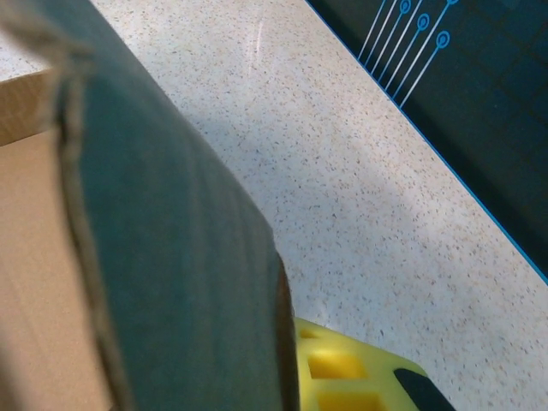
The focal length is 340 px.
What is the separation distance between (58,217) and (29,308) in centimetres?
7.0

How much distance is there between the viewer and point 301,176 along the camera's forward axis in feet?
1.11

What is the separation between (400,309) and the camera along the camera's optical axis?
277mm

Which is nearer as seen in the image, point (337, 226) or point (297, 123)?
point (337, 226)

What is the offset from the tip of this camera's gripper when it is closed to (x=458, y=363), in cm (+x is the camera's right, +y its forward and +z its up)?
(14.2, 16.7, -8.7)

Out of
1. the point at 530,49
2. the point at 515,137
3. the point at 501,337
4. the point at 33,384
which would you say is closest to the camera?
the point at 33,384

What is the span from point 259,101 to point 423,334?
0.29 meters

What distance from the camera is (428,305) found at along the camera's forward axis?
0.931 ft

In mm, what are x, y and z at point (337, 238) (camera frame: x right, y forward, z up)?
(57, 305, -27)

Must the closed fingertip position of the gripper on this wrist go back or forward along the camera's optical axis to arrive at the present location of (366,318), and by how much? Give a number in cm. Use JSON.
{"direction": "forward", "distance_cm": 17.4}

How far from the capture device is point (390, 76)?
45.4 cm

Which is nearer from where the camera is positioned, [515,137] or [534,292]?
[534,292]

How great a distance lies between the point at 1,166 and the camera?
27.8 cm

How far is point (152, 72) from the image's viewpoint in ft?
1.27

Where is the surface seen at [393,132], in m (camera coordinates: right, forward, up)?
(0.142, 0.403, 0.092)

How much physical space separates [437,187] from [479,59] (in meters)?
0.14

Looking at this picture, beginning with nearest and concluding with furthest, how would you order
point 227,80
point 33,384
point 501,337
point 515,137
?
point 33,384
point 501,337
point 515,137
point 227,80

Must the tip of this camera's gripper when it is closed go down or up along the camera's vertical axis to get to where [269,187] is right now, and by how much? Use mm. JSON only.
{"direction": "up", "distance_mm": 55}

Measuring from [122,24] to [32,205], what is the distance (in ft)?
0.94

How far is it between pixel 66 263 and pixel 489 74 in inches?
16.68

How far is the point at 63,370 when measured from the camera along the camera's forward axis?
0.21 metres

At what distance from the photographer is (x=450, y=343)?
26.8 centimetres

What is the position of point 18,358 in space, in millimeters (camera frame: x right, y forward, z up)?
(-164, 212, -95)

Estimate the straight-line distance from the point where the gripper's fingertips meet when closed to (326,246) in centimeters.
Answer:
21.0

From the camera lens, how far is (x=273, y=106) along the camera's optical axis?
39.1 cm

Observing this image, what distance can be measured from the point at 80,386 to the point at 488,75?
0.44m
